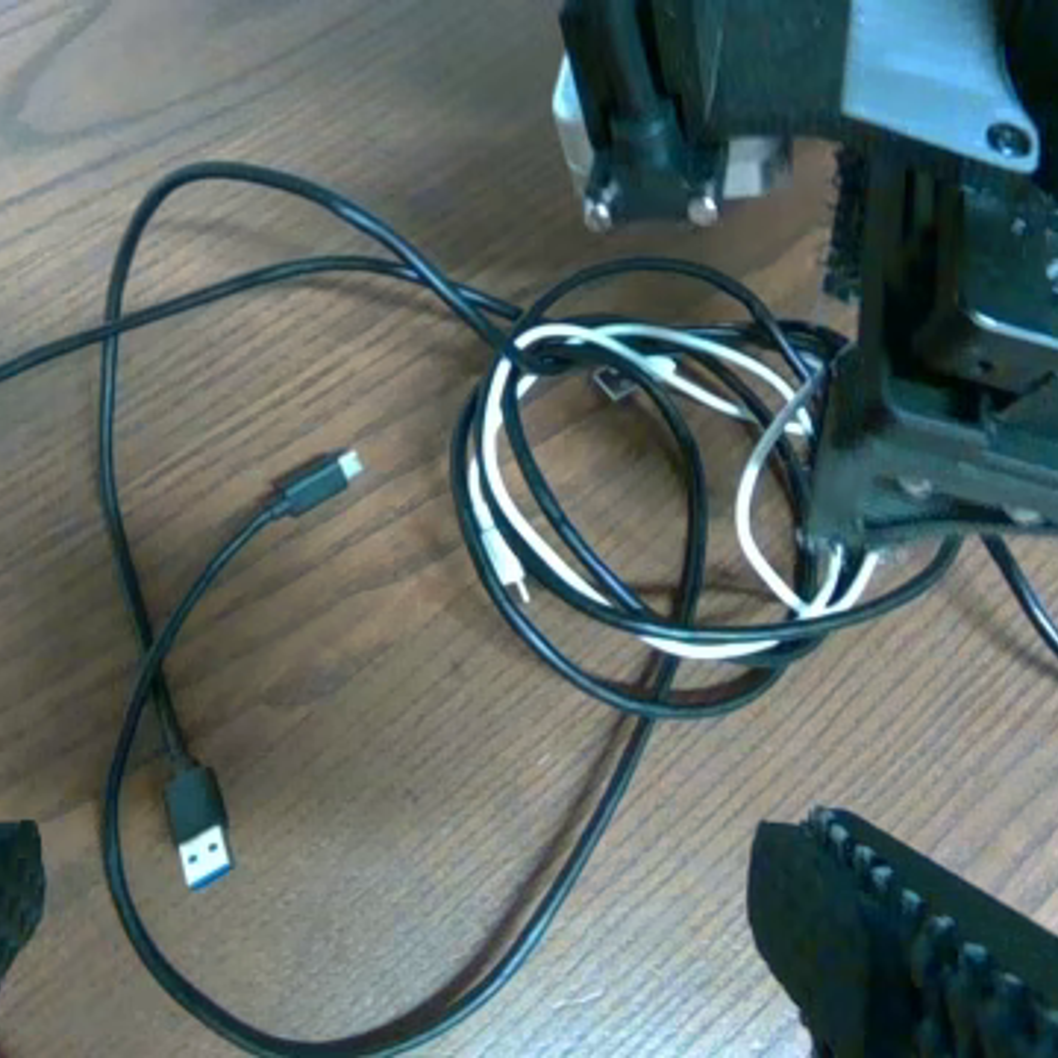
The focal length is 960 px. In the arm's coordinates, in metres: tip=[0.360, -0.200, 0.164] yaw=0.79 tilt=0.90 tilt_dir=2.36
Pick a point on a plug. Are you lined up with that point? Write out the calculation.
Plug: pixel (195, 797)
Where the gripper would land if lowered straight down: (392, 934)
Gap right in the image ≈ -0.054 m
Gap up in the image ≈ 0.033 m
Image right, in the arm's axes = (cos(yaw), sin(yaw)) = (cos(0.79), sin(0.79)) = (0.704, 0.710)
Image up, in the arm's axes = (-sin(yaw), cos(yaw)) = (-0.710, 0.704)
Move = gap right * image right + gap up * image up = -0.054 * (0.704, 0.710) + 0.033 * (-0.710, 0.704) = (-0.061, -0.015) m
New position = tip + move = (0.360, -0.200) + (-0.061, -0.015) = (0.299, -0.215) m
Length of the move = sqrt((-0.061)^2 + (-0.015)^2) = 0.063 m
Lined up (within 0.02 m)? 0.063 >= 0.02, so no
